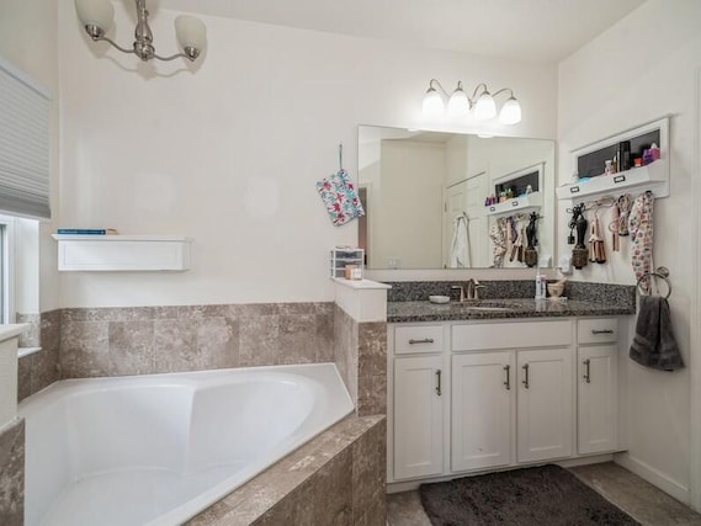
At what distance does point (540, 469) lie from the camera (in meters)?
1.80

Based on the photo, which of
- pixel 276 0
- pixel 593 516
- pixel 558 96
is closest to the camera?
pixel 593 516

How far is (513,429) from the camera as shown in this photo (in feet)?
5.77

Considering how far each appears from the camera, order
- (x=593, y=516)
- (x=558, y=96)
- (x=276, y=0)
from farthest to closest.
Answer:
(x=558, y=96), (x=276, y=0), (x=593, y=516)

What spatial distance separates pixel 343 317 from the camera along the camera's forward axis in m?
1.77

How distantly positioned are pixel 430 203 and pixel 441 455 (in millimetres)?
1441

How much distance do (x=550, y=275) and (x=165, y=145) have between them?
2.55 meters

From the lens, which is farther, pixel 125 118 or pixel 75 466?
pixel 125 118

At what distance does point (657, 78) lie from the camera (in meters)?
1.73

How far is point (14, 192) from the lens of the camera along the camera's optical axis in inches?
55.2

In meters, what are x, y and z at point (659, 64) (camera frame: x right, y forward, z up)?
(1.58, 1.72, 1.01)

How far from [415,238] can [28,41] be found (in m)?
2.14

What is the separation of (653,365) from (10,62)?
3192 millimetres

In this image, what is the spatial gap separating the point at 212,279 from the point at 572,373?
2033 millimetres

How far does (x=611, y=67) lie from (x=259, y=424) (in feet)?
9.15

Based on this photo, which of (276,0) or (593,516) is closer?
(593,516)

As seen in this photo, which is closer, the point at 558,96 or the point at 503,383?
the point at 503,383

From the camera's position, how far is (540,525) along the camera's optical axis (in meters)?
1.44

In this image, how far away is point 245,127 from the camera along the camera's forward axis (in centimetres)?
193

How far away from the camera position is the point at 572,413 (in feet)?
5.96

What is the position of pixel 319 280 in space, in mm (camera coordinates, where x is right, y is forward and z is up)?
(-184, 2027, -103)

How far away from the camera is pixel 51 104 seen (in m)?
1.67

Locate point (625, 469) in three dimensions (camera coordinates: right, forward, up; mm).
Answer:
(1510, 1853, -1138)
